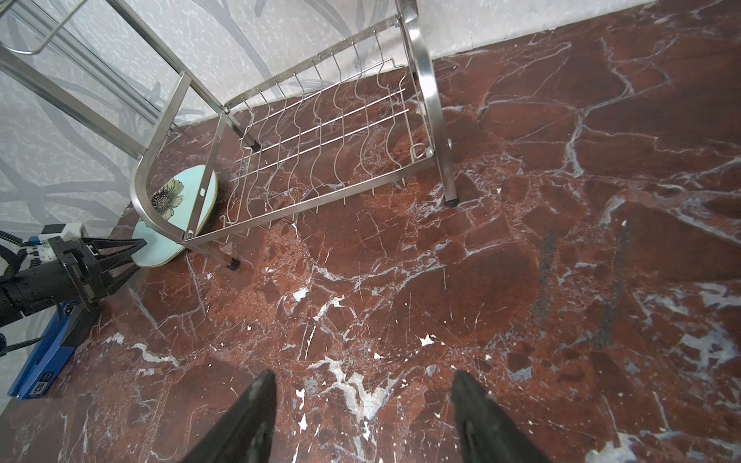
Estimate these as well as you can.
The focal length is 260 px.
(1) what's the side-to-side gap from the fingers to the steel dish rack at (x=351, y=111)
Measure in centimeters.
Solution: left: 1.0 centimeters
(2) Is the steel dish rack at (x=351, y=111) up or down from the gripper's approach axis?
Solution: up
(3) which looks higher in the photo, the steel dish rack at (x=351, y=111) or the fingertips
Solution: the steel dish rack at (x=351, y=111)
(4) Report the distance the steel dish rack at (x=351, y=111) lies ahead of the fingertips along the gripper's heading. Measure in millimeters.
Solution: ~414 millimeters
